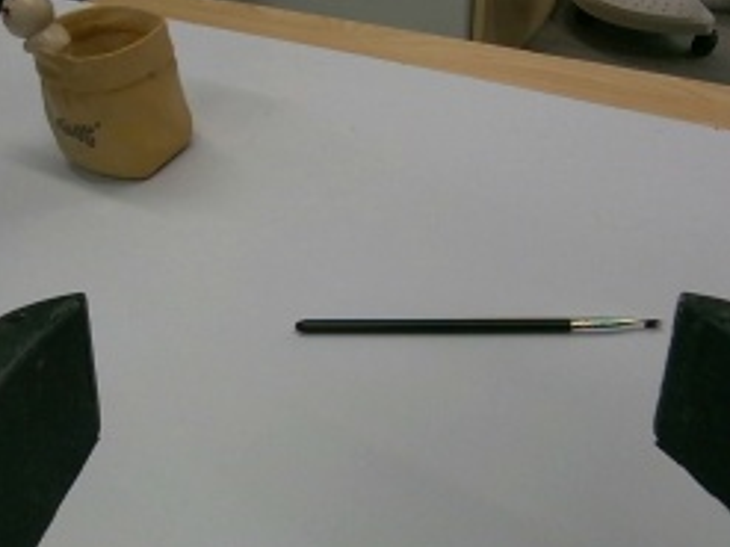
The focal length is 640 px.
[request] how big is the tan cup lengthwise
A: 6.1 centimeters
B: 10.8 centimeters
[reply] B
[request] Would the tan cup go between two walls 4 centimeters apart?
A: Yes
B: No
[reply] B
[request] Does the thin brush or the tan cup sit farther from the camera?
A: the tan cup
B: the thin brush
[reply] A
